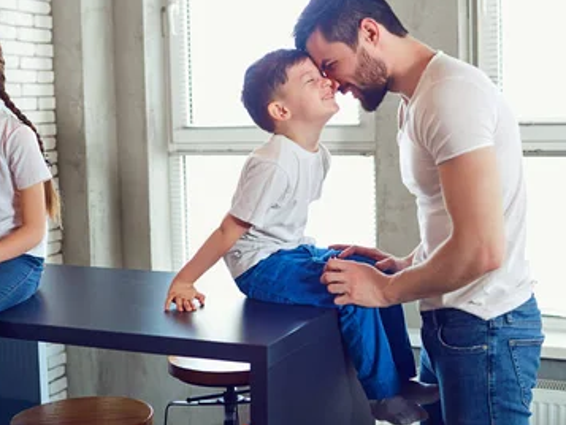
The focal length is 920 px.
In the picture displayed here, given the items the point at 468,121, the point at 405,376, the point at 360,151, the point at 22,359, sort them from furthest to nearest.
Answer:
the point at 360,151
the point at 22,359
the point at 405,376
the point at 468,121

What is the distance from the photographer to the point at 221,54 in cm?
448

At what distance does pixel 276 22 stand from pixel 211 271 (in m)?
1.26

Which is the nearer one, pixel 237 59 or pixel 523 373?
pixel 523 373

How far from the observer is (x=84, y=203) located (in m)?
4.46

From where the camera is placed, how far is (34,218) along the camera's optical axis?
2.35 meters

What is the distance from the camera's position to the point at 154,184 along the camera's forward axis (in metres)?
4.55

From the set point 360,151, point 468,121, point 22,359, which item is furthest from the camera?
point 360,151

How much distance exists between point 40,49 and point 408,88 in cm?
278

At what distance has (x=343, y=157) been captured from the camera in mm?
4251

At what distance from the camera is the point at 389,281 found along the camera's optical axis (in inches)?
81.5

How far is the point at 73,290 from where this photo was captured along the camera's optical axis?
253 cm

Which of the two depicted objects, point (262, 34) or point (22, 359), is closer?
point (22, 359)

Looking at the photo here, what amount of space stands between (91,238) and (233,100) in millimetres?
971

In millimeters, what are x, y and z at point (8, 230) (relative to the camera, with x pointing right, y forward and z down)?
(-716, 2387, 47)

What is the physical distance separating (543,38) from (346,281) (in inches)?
80.5

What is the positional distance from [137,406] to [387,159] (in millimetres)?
1781

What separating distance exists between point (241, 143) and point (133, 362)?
1.24m

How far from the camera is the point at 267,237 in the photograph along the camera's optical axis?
2325 millimetres

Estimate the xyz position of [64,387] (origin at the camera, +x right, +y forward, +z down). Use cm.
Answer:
(-112, 470, 89)

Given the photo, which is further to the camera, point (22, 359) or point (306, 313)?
point (22, 359)

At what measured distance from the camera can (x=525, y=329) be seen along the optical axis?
202cm

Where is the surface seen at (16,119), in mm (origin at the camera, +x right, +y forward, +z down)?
(-728, 2492, -254)
